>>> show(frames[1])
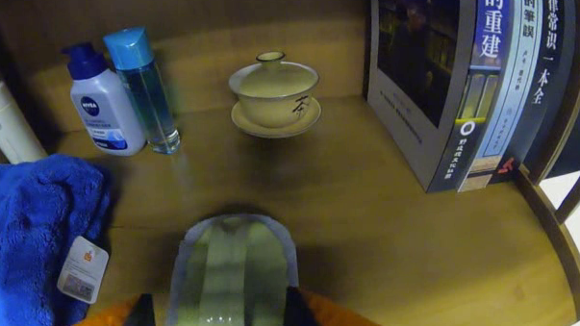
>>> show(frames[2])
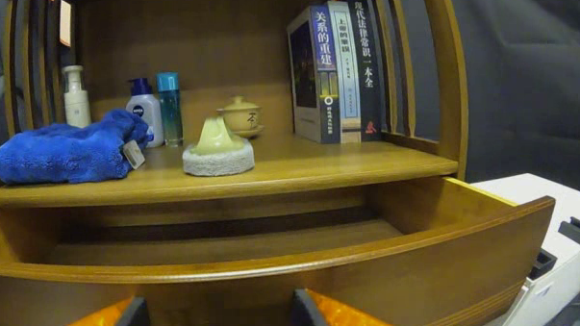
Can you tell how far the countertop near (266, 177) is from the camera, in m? about 0.299 m
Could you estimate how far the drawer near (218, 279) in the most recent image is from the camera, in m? about 0.133 m
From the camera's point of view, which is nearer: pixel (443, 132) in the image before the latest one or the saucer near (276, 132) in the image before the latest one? pixel (443, 132) in the image before the latest one
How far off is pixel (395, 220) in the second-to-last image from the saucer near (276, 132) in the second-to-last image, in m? about 0.143 m
